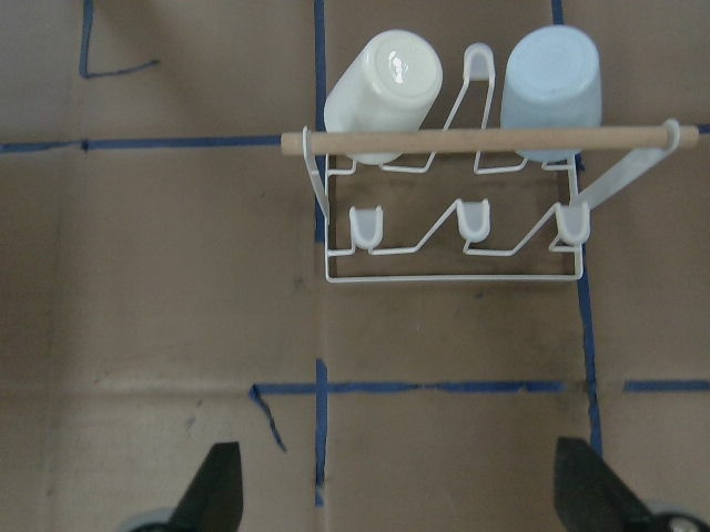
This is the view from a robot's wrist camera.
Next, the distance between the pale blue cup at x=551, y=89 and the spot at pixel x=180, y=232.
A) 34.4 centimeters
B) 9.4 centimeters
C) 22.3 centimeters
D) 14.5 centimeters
A)
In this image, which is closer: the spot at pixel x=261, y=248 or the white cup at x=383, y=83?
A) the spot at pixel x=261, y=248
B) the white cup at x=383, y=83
B)
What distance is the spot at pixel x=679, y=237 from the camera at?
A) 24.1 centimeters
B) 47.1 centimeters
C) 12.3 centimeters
B)
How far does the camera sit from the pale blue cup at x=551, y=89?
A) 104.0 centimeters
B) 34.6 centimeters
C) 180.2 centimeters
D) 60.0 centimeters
B)
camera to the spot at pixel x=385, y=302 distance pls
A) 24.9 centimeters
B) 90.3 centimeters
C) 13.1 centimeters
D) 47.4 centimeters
D)
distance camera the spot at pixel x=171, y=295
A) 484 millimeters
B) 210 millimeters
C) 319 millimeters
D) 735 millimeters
A)
